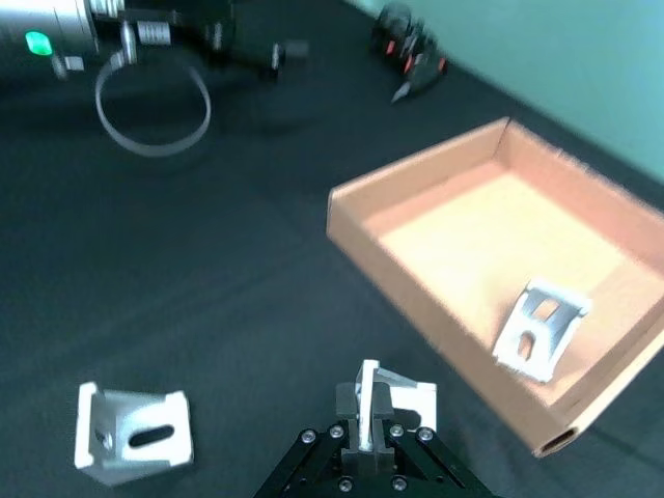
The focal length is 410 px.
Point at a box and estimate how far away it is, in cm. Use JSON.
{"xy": [452, 225], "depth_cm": 33.3}
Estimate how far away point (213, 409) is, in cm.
22.3
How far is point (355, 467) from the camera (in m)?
0.132
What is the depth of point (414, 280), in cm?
24.5
